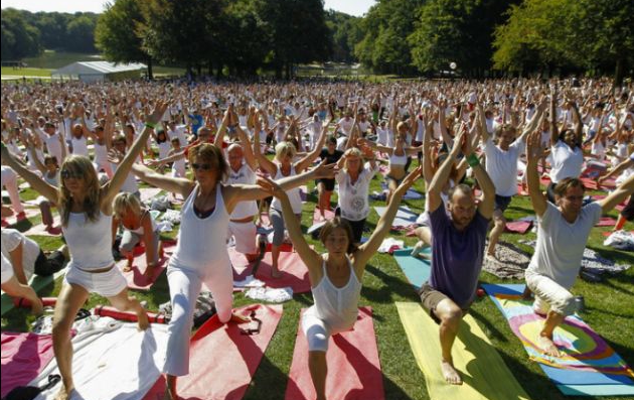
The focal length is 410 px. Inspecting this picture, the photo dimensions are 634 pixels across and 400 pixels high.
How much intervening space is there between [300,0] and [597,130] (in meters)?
59.8

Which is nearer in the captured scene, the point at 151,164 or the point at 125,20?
the point at 151,164

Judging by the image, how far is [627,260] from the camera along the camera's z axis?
699 cm

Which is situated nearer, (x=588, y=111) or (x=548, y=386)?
(x=548, y=386)

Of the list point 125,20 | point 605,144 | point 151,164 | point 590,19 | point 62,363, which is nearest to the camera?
point 62,363

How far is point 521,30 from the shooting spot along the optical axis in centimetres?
4405

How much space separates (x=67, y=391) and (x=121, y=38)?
6873 centimetres

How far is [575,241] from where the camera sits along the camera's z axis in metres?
4.44

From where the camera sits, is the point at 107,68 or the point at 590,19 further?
the point at 107,68

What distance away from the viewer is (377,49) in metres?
74.5

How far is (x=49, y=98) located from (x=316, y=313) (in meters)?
29.0

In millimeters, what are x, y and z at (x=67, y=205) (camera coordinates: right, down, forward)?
(-2397, 48, 4026)

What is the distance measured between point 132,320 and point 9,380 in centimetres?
134

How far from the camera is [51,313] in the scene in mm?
5513

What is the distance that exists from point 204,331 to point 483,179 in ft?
12.0

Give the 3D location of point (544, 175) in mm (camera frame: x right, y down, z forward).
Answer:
(7140, -757, 12746)

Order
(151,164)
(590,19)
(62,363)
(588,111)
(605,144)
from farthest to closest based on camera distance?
1. (590,19)
2. (588,111)
3. (605,144)
4. (151,164)
5. (62,363)

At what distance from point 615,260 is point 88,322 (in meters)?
8.19

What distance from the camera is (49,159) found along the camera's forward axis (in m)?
8.45

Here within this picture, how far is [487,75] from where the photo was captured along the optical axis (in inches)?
2505

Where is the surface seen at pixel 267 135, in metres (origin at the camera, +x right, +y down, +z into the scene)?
(-2.02, -2.62, 16.77)

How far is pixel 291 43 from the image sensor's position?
63048 mm

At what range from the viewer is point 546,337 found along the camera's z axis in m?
4.74
